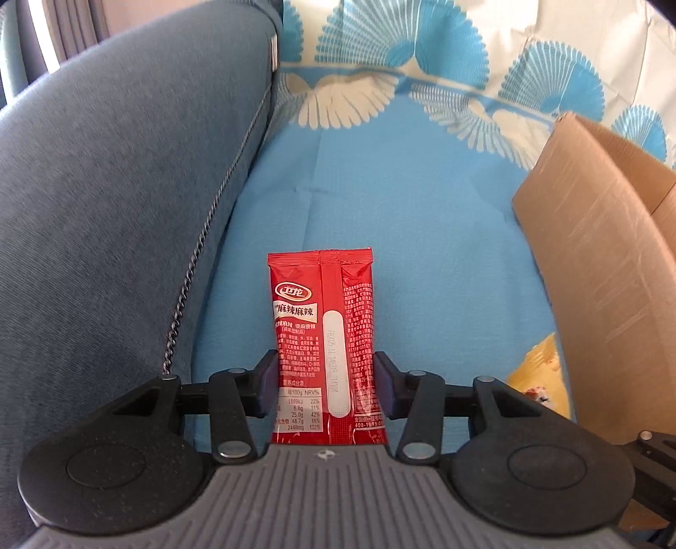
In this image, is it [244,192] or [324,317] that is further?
[244,192]

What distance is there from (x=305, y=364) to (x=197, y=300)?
0.338 feet

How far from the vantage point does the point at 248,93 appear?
266 millimetres

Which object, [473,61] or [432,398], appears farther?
[473,61]

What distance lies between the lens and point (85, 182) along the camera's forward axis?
0.319 feet

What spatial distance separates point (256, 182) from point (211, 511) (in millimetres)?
294

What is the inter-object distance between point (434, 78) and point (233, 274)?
403mm

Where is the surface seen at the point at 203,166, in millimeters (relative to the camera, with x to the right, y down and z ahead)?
(-84, -78, 189)

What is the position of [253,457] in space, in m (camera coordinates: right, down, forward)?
(-0.016, 0.038, 0.059)

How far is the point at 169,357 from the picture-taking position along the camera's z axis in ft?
0.515

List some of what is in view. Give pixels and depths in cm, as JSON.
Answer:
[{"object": "red snack packet", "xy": [323, 321], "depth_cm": 15.8}, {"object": "blue cloth", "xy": [380, 190], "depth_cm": 28.7}, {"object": "box wall", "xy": [592, 275], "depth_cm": 17.8}]

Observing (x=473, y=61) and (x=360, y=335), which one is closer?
(x=360, y=335)

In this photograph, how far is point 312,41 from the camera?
34.6cm

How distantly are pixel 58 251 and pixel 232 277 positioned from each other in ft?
0.505

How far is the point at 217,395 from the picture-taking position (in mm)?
82

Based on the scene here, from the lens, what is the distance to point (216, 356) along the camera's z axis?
0.652ft

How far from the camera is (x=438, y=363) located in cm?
20.0

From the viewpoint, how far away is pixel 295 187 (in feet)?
0.942
